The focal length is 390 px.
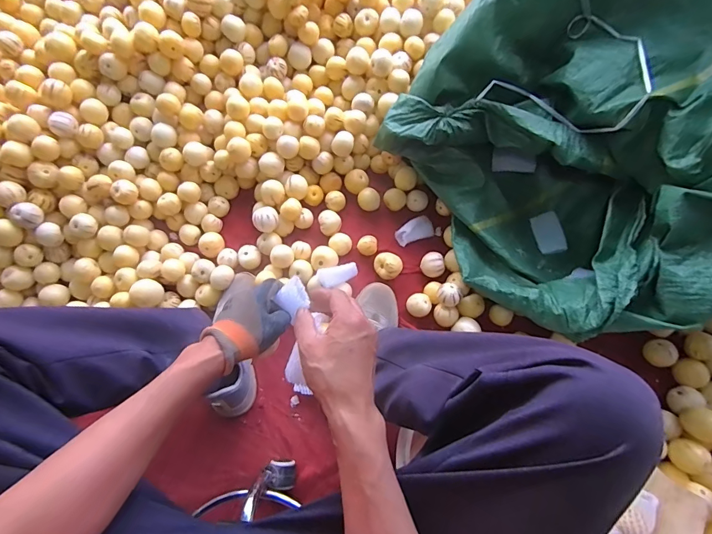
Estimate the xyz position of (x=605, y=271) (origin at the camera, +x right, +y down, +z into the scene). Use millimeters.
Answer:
(426, 9, 689)

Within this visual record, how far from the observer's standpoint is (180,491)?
731mm

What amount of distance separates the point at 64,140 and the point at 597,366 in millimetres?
991

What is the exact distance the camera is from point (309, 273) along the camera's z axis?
0.828 meters

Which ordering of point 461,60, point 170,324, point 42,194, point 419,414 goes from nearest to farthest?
point 419,414
point 170,324
point 461,60
point 42,194

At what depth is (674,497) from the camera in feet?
2.099

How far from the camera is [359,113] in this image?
861mm

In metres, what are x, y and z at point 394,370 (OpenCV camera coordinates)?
(0.057, 0.157, 0.589)

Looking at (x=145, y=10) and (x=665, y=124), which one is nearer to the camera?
(x=665, y=124)

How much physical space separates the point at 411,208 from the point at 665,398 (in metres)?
0.627

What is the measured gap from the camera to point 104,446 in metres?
0.358

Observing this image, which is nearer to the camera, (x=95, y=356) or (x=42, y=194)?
(x=95, y=356)

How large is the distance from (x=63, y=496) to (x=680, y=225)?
2.764ft

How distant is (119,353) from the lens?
538mm

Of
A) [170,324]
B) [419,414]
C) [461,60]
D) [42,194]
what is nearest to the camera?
[419,414]

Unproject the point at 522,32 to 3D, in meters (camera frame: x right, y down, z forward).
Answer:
(0.301, -0.426, 0.733)

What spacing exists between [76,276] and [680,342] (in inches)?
48.77

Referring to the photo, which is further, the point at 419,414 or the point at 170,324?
the point at 170,324

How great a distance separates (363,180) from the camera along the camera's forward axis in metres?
0.892

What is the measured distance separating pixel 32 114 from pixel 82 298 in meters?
0.392

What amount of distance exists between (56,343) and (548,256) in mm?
878

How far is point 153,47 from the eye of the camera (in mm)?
822

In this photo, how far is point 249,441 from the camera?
741mm
